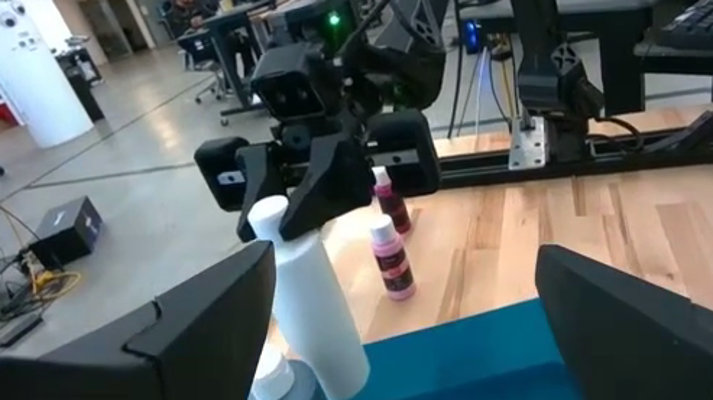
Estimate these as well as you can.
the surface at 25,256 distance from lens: 300.3 cm
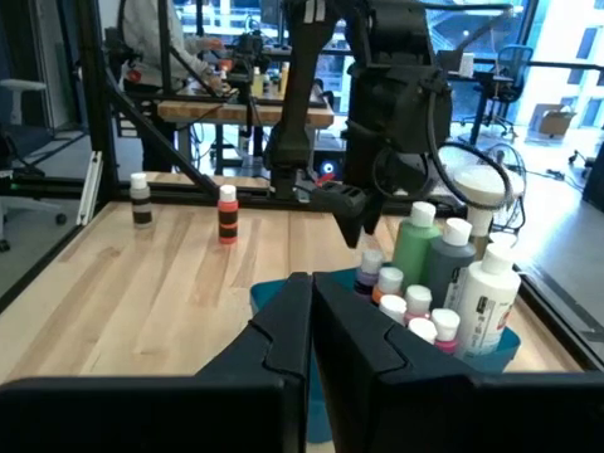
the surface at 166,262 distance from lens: 63.9 cm
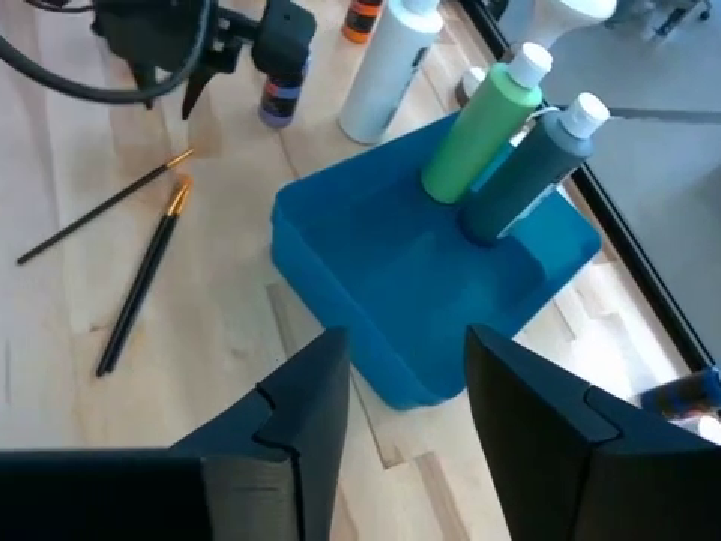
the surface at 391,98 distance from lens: 44.4 cm
